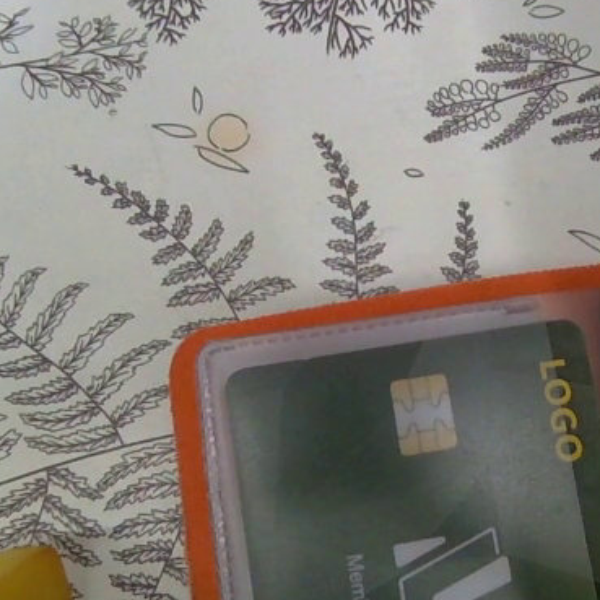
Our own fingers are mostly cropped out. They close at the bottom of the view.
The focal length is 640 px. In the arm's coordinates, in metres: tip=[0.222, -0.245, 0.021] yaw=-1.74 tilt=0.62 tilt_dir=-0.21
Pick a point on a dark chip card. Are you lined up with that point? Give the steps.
Dark chip card: at (438, 539)
Where the gripper would land if it went straight down: (381, 572)
Offset right in the picture ≈ 0.008 m
Offset up in the picture ≈ 0.004 m
Picture right, in the arm's axes = (cos(yaw), sin(yaw)) = (cos(-1.74), sin(-1.74)) = (-0.168, -0.986)
Picture up, in the arm's axes = (-sin(yaw), cos(yaw)) = (0.986, -0.168)
Move = offset right * picture right + offset up * picture up = 0.008 * (-0.168, -0.986) + 0.004 * (0.986, -0.168) = (0.003, -0.009) m
New position = tip + move = (0.222, -0.245) + (0.003, -0.009) = (0.225, -0.254) m
Distance to move = sqrt(0.003^2 + (-0.009)^2) = 0.009 m
Lined up (within 0.02 m)? 0.009 < 0.02, so yes
